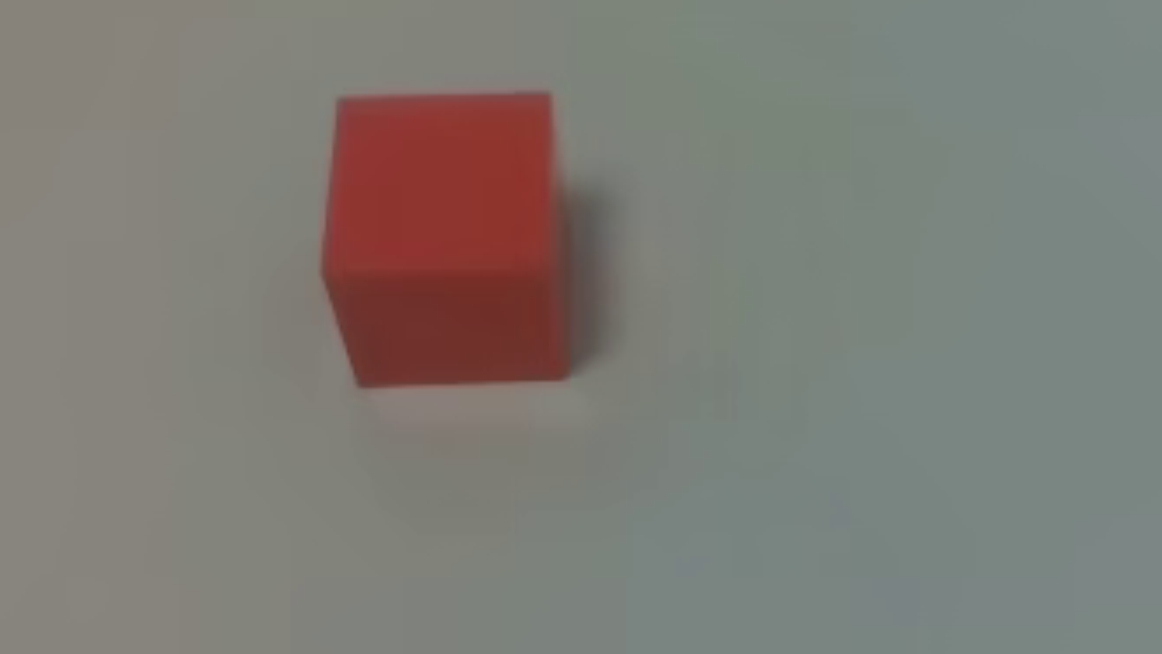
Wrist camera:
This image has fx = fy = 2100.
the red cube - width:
0.042 meters
